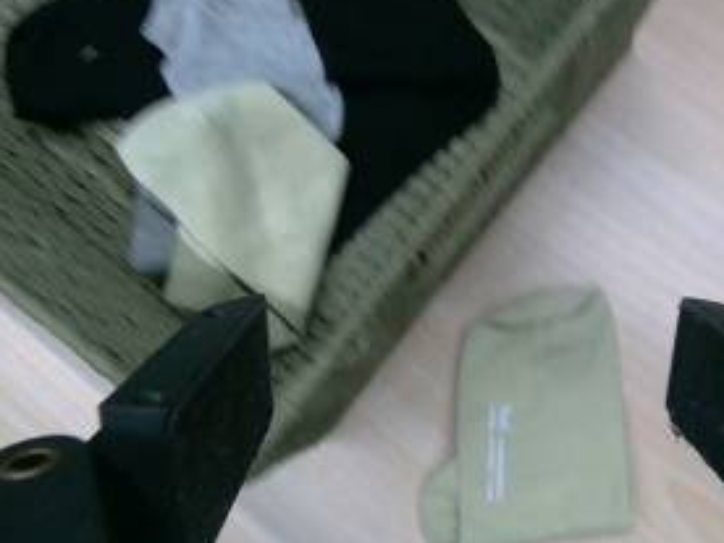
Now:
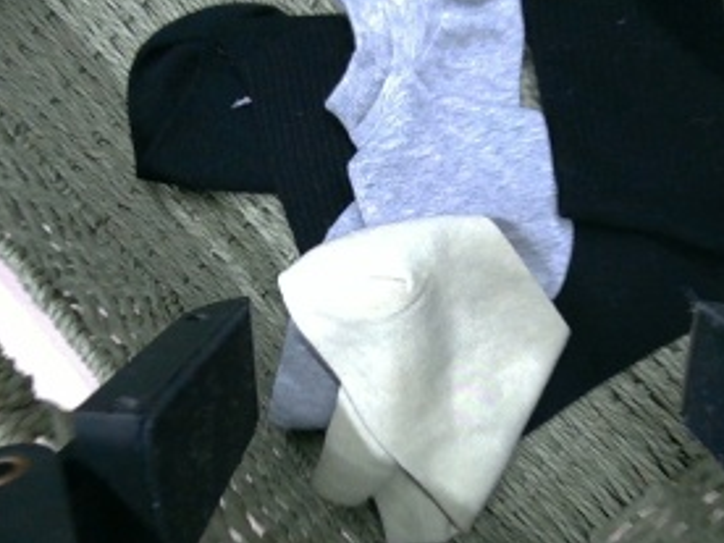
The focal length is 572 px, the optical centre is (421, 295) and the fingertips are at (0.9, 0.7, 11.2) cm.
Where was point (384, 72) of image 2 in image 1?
[183, 7]
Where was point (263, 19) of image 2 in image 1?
out of view
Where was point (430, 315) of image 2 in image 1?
[229, 150]
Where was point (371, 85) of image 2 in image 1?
[175, 18]
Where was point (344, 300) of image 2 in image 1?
[160, 145]
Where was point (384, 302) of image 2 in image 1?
[189, 141]
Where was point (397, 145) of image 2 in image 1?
[198, 52]
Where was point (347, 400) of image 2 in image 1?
[182, 229]
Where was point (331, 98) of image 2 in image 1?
[149, 31]
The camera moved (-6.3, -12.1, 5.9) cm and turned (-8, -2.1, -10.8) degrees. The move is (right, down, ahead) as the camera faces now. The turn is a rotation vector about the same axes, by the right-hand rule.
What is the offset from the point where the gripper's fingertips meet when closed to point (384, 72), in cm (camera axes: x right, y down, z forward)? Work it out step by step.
In image 1: (183, 7)
Lens distortion: small
Corrected for the turn = (183, 7) rotated by (8, 2.1, 10.8) degrees = (257, -139)
Disparity in y = -139 - 72 = -211 px
Pixels from centre = -139 - 295 = -434 px
Depth = (focal length × move down - pixels from centre × move ahead) / disparity = (572 × (-12.1) - (-434) × 5.9) / (-211) = (-6921.2 - (-2560.6)) / (-211) = -4360.6 / (-211) = 20.7 cm
Right of the camera = (x - centre x) × depth / focal length = (384 - 421) × 20.7 / 572 = -1.3 cm
Down from the camera = (y - centre y) × depth / focal length = (72 - 295) × 20.7 / 572 = -8.1 cm
Offset = (right, down, depth) - fingertips = (-1.3, -8.1, 20.7) - (0.9, 0.7, 11.2) = (-2.2, -8.8, 9.5) cm
Would the fingertips close on that exact spot? no
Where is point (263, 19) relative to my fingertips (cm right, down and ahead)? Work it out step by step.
In image 1: out of view, so can't triangulate
Estimated depth ≈ 22.0 cm
Right of the camera = (x - centre x) × depth / focal length = (263 - 421) × 22.0 / 572 = -6.1 cm
Down from the camera = (y - centre y) × depth / focal length = (19 - 295) × 22.0 / 572 = -10.6 cm
Offset = (right, down, depth) - fingertips = (-6.1, -10.6, 22.0) - (0.9, 0.7, 11.2) = (-7.0, -11.3, 10.8) cm
Would the fingertips close on that exact spot? no
